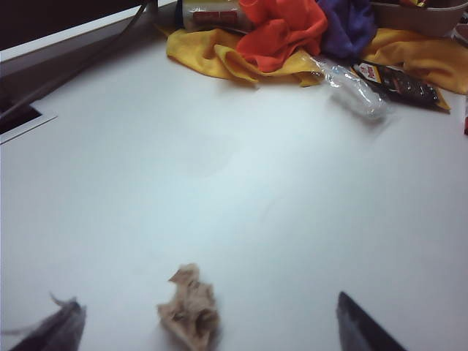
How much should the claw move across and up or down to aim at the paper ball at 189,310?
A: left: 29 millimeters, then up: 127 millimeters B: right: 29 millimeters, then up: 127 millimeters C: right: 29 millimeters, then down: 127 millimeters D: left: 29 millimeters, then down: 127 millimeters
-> D
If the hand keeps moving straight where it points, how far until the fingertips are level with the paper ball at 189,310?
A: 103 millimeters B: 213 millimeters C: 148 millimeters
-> A
